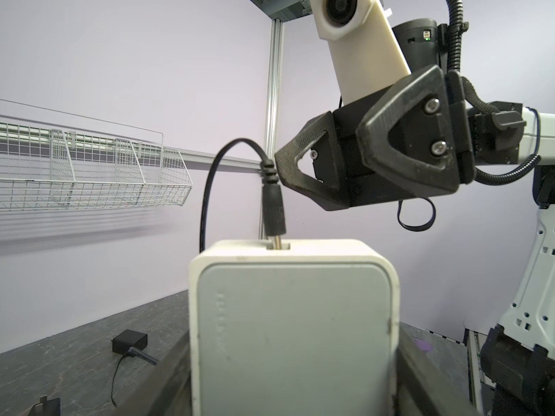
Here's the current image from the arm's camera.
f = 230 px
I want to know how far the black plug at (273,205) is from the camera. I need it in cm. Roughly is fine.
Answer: It's roughly 8 centimeters from the lens.
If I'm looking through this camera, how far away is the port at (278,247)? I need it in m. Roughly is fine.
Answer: Somewhere near 0.08 meters.
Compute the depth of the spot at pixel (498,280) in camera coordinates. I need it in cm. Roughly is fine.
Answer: Close to 57 centimeters.
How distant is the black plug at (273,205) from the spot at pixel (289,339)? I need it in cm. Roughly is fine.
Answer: I get 4 centimeters.
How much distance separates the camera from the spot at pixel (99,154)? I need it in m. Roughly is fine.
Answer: Its depth is about 0.54 meters.
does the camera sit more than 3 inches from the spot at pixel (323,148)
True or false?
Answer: true
